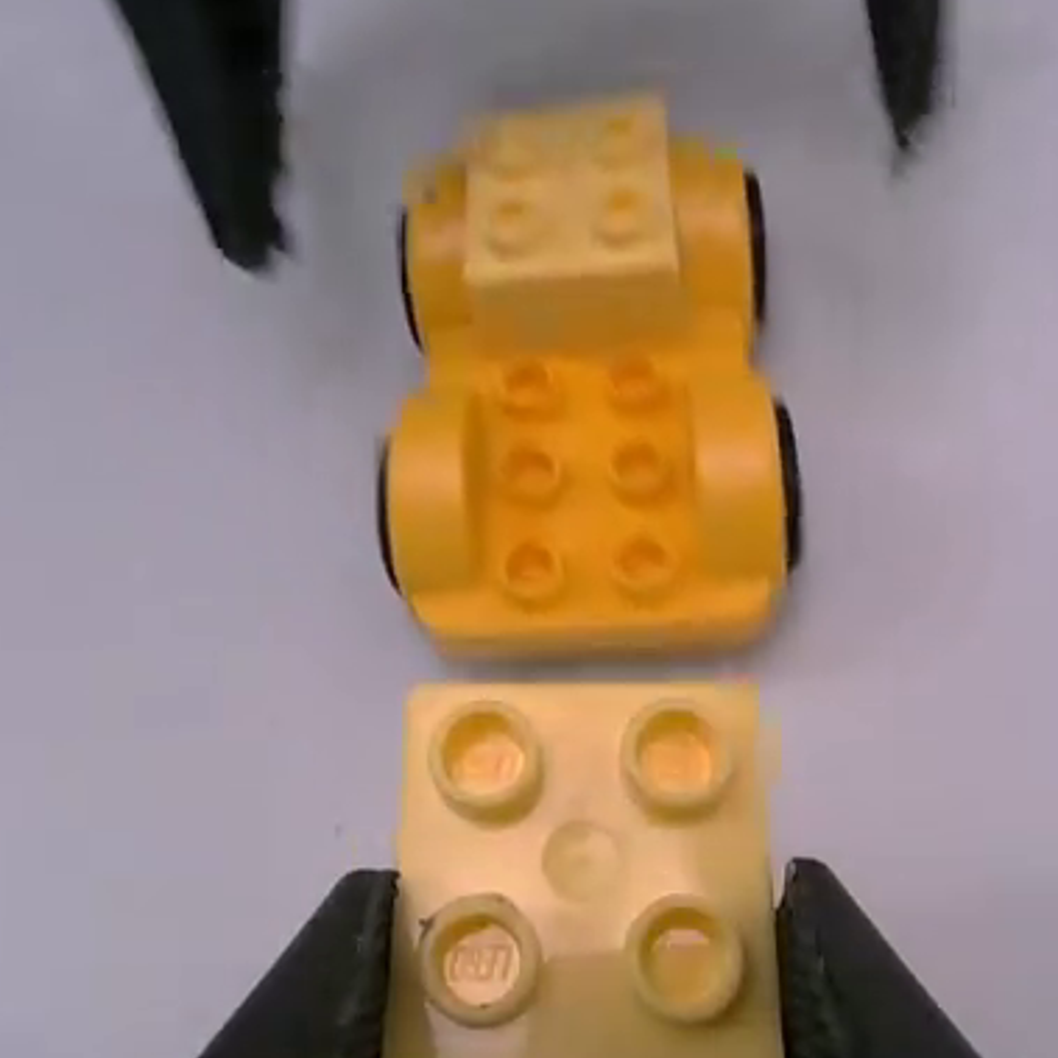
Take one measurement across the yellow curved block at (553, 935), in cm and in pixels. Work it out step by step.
True size ≈ 3.0 cm
Edges: (397, 935), (771, 935)
Apparent size = 771 - 397 = 374 px
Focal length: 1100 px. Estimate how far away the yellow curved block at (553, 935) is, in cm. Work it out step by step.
Distance = focal length · true size / apparent size = 1100 · 3.0 / 374 = 8.8 cm
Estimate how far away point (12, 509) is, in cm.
19.6
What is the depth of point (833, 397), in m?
0.188
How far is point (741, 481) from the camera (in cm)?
15.0
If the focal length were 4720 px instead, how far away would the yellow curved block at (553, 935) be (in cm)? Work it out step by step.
Distance = focal length · true size / apparent size = 4720 · 3.0 / 374 = 37.9 cm
